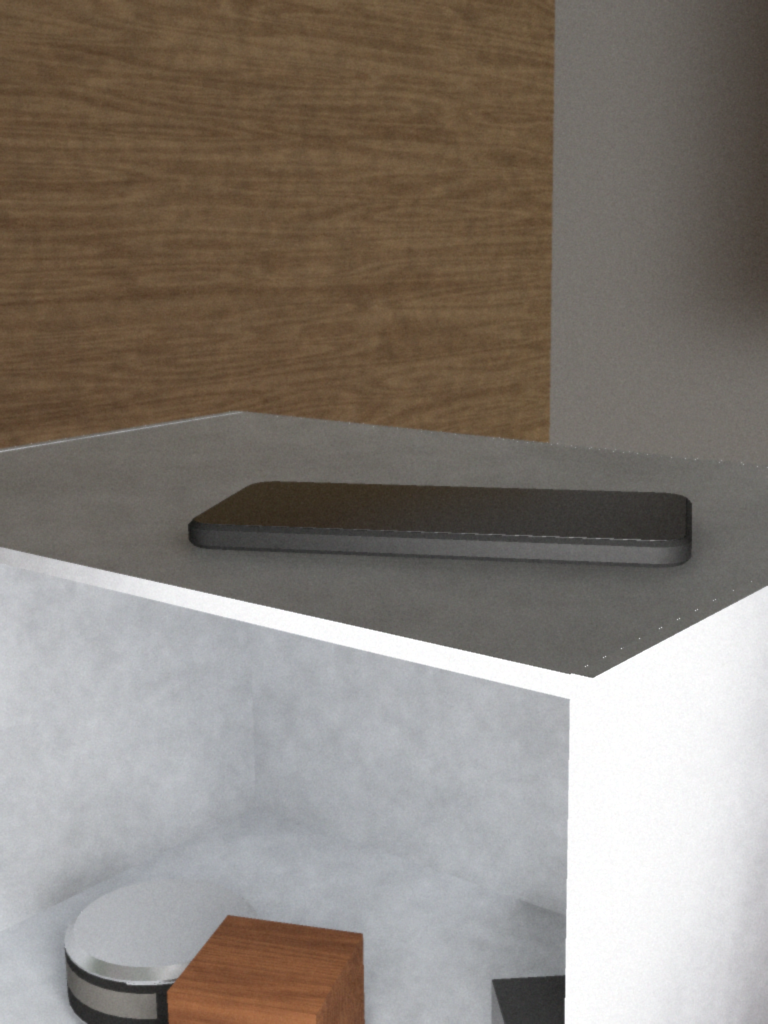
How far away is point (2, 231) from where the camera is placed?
384.2 cm

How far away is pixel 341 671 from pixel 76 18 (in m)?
3.654

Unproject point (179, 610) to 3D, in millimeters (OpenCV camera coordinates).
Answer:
(-110, 53, 721)

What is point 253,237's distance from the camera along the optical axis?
4.525 metres

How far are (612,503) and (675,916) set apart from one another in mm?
146

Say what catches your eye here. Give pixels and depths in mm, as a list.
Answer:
- can [141, 946]: 570 mm

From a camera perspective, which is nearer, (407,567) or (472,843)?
(407,567)

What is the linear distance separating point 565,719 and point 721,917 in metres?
0.265

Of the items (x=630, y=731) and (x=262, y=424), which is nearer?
(x=630, y=731)

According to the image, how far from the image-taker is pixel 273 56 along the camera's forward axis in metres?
4.482

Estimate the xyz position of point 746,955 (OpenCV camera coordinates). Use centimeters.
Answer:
(10.7, 13.1, 39.4)

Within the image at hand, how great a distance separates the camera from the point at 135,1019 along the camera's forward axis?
1.822 feet

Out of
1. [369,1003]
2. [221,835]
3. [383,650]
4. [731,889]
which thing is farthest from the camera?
[221,835]

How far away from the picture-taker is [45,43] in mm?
3861

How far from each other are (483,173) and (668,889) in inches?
205.45

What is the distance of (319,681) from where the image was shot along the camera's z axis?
739mm

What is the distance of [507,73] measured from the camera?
5.371 m

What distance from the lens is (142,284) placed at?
4221 mm
